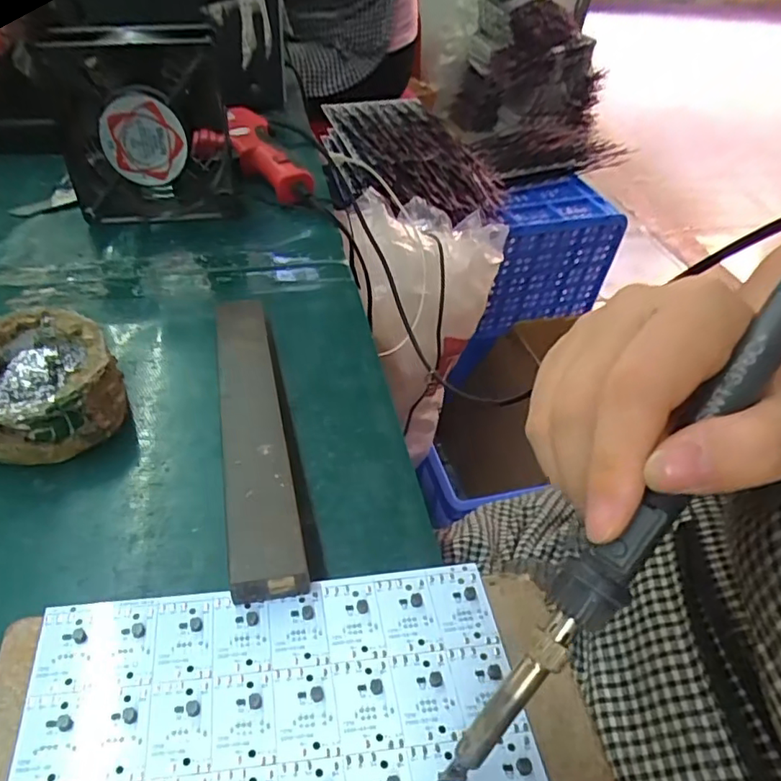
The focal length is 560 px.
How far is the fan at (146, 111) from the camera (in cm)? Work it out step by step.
Edge pixels: (35, 42), (234, 212)
Real span ≈ 19.7 cm
Span in the image = √((234 − 35)² + (212 − 42)²) = 262 px
Distance from the camera = focal length × real span ÷ span in the image = 560 × 19.7 ÷ 262 = 42.1 cm
